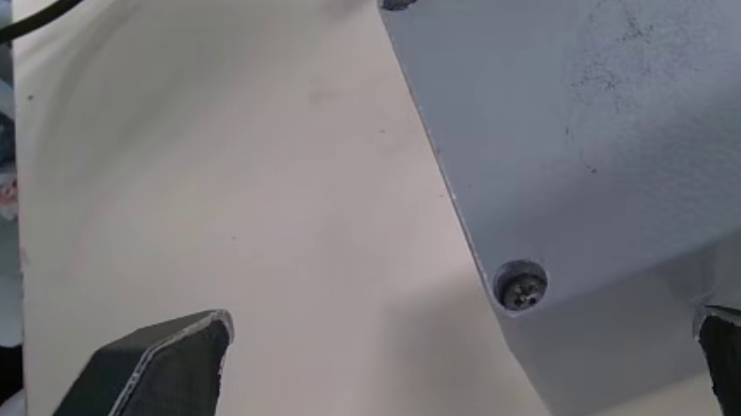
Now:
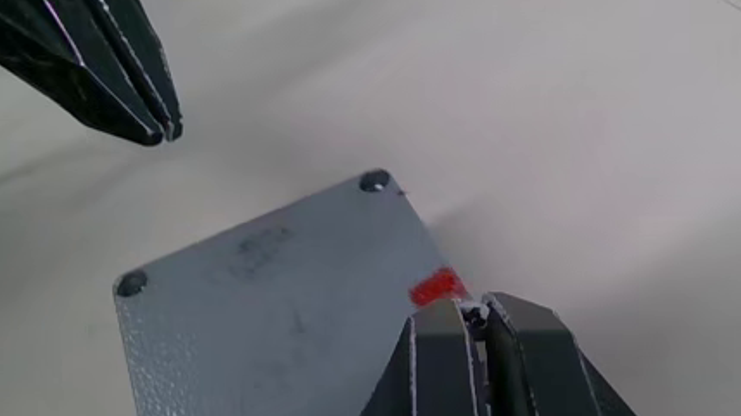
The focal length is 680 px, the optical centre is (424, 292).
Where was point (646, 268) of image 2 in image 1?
out of view
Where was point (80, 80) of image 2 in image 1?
out of view
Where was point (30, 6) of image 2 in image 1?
out of view
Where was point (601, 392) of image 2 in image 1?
on the gripper
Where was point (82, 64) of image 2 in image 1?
out of view
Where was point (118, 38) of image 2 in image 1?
out of view
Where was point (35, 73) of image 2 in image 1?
out of view
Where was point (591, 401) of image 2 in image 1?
on the gripper
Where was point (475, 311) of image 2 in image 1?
on the gripper
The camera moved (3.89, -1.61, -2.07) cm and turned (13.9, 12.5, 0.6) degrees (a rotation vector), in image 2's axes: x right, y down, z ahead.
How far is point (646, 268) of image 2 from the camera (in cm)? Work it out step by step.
In image 1: out of view, so can't triangulate
Estimated depth ≈ 20.4 cm
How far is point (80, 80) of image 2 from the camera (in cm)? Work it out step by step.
In image 1: out of view, so can't triangulate
Estimated depth ≈ 12.6 cm
